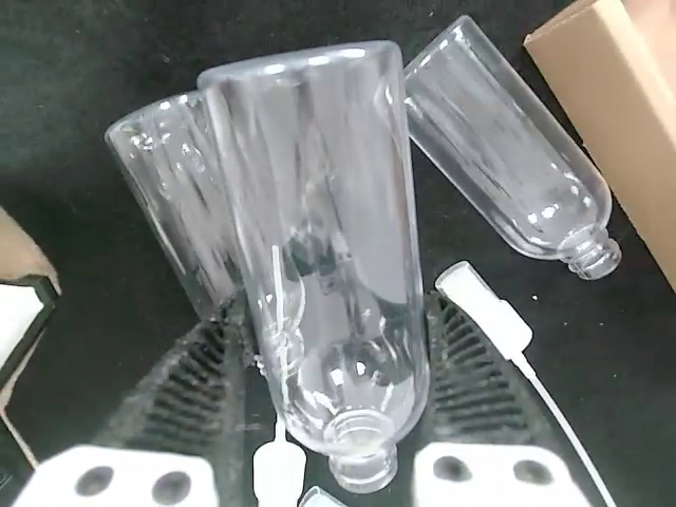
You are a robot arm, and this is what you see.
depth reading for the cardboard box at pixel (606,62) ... 16.0 cm
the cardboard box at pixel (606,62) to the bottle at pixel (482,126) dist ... 4.3 cm
